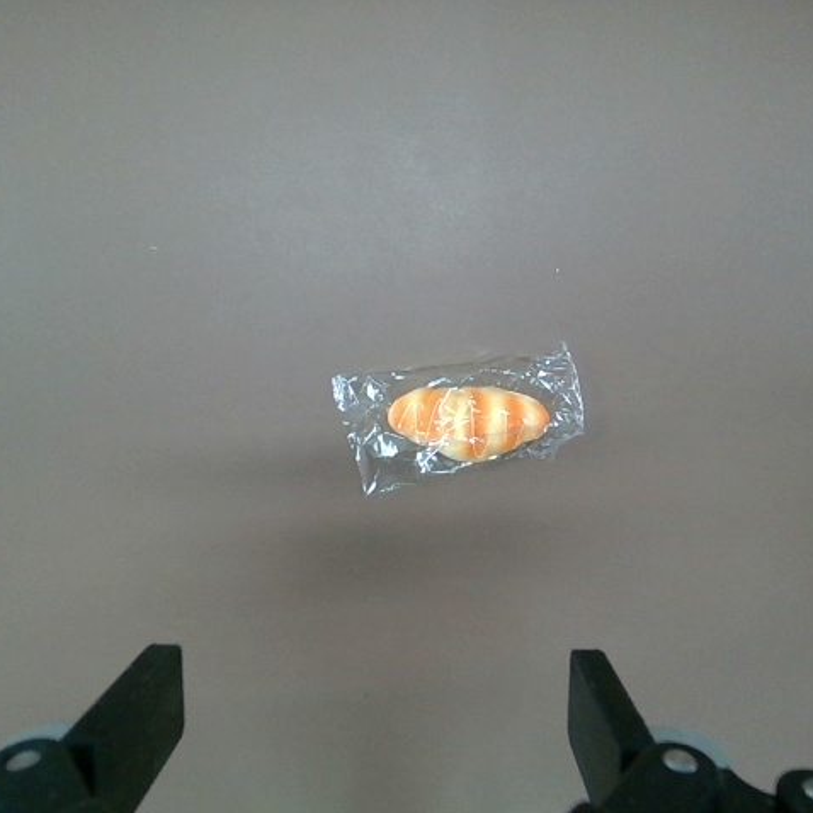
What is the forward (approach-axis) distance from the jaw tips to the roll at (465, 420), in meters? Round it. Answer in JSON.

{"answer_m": 0.39}

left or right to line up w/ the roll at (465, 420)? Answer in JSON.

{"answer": "right"}

